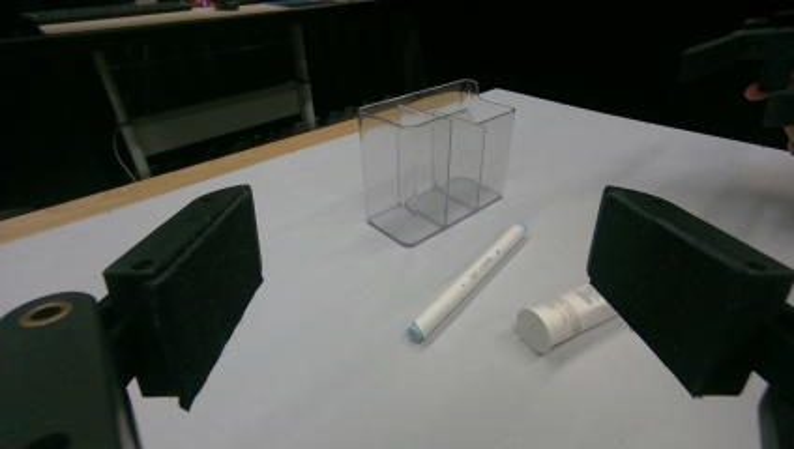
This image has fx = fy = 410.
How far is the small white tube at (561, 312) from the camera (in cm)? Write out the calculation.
True size ≈ 2.2 cm
Opposite edges: (555, 300), (573, 335)
Size in the image = √((573 − 555)² + (335 − 300)²) = 39 px
Depth = focal length × true size ÷ size in the image = 410 × 2.2 ÷ 39 = 23.1 cm
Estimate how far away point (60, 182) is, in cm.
153.2
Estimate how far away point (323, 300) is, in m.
0.28
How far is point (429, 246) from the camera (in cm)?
33.4
